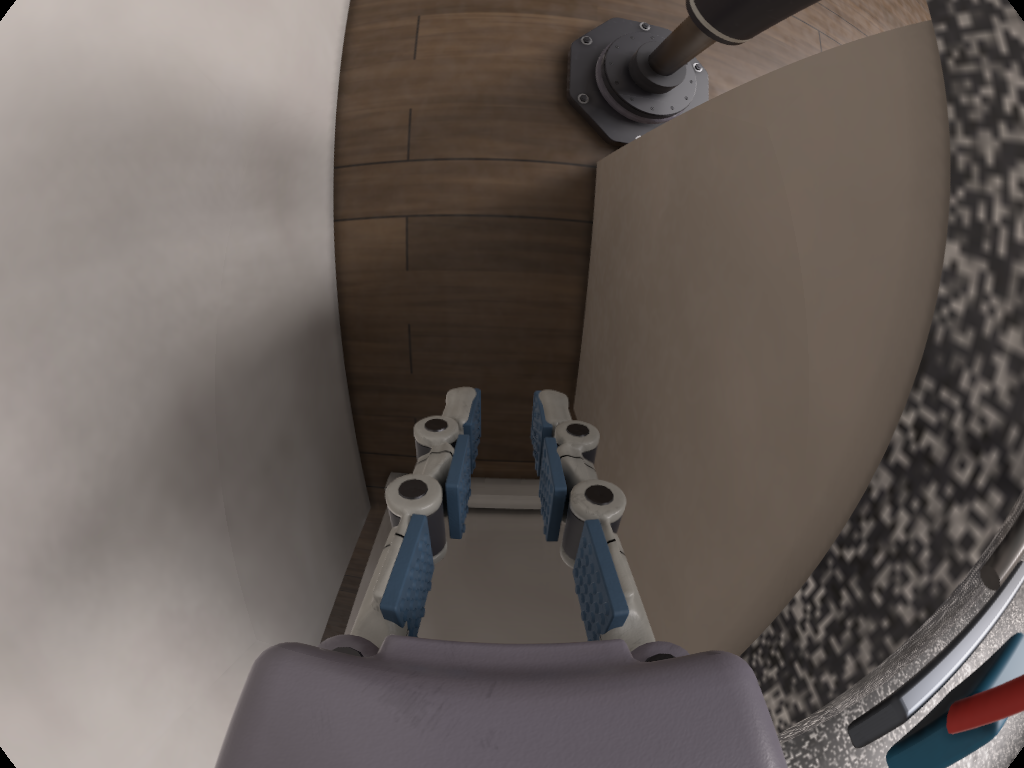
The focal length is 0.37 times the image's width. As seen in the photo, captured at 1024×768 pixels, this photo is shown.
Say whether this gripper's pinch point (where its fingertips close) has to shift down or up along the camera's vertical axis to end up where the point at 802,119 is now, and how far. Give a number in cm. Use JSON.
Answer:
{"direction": "up", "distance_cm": 20.5}

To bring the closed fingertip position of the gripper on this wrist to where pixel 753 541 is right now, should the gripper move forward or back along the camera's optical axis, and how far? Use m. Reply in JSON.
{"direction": "forward", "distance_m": 0.099}

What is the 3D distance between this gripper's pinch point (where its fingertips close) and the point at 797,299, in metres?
0.23

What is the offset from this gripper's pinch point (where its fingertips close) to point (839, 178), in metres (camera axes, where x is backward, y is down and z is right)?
(-0.007, -0.147, 0.204)

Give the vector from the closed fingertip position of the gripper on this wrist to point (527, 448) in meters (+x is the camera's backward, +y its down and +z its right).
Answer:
(-0.980, 0.173, 0.048)

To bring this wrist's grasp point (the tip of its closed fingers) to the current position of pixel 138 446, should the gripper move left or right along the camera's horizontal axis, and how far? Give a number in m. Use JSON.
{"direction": "left", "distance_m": 0.458}

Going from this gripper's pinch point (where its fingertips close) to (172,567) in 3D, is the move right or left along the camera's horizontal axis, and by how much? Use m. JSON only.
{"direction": "left", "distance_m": 0.465}

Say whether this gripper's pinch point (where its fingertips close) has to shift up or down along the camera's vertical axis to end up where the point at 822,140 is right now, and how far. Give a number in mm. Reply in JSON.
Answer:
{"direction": "up", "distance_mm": 179}

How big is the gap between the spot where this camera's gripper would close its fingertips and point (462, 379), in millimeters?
894

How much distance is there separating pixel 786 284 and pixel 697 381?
0.16 metres

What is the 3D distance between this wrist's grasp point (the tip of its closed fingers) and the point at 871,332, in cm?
20.6

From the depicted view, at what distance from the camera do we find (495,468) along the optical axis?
3.769 ft

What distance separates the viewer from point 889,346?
0.13 m

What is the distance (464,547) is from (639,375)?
72.1cm

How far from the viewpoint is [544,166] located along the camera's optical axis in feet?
2.60

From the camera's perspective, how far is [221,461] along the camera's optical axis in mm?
474

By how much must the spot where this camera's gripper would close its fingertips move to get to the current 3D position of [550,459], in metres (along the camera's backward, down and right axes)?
(0.030, 0.002, 0.013)

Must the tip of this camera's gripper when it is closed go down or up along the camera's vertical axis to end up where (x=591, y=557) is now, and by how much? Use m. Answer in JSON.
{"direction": "down", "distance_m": 0.020}

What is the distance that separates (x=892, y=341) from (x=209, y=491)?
0.76 meters

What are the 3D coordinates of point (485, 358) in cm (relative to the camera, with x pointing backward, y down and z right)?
(-99.7, -6.7, -7.0)
